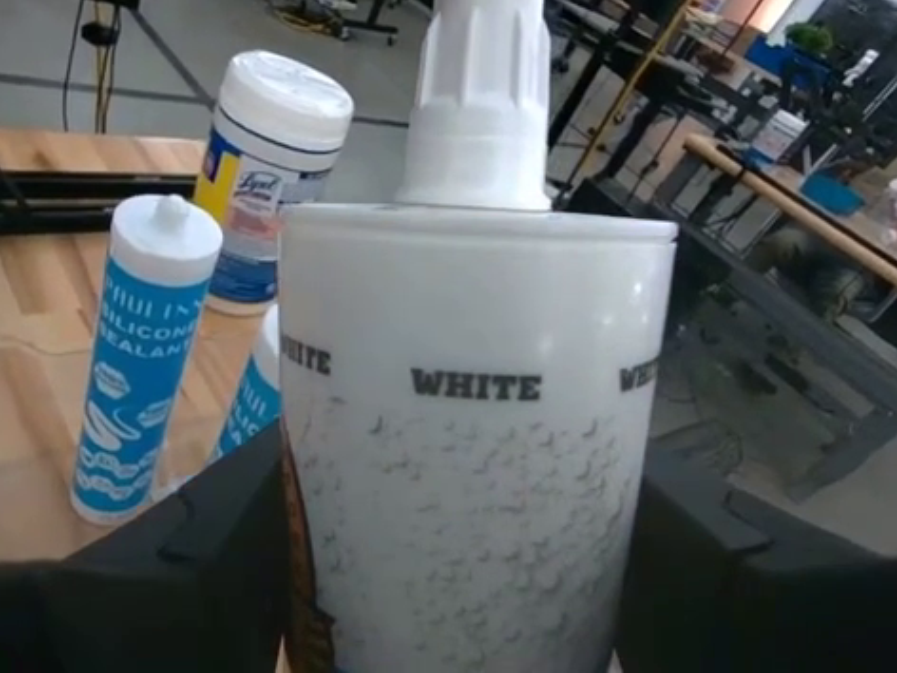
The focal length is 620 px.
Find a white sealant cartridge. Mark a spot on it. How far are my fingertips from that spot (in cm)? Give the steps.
Where the fingertips would meet: at (434, 437), depth ≈ 10.9 cm
White sealant cartridge: at (474, 462), depth ≈ 6.5 cm
Ahead = object depth - fingertip depth = 6.5 - 10.9 = -4.4 cm
Right of the fingertips ≈ 0.0 cm
Down from the fingertips ≈ -0.5 cm
Total distance = √(ahead² + right² + down²) = √((-4.4)² + 0.0² + (-0.5)²) = 4.4 cm
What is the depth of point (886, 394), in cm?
209.5
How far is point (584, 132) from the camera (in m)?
3.879
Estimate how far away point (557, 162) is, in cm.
376.7
